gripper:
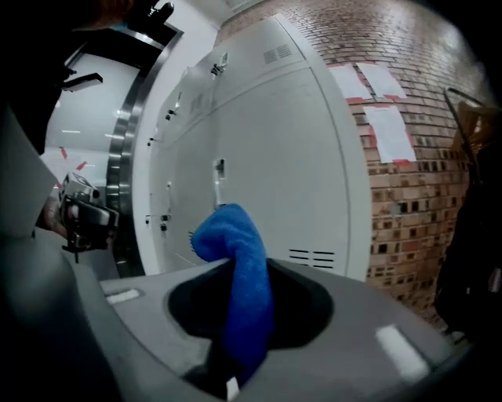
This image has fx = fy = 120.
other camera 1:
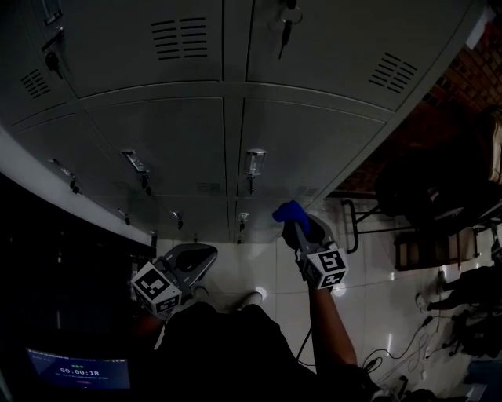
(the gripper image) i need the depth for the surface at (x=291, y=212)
0.177 m
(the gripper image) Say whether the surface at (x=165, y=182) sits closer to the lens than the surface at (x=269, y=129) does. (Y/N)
N
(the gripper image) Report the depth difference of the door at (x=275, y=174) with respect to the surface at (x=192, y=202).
-0.122 m
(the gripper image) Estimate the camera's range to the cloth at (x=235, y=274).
0.085 m
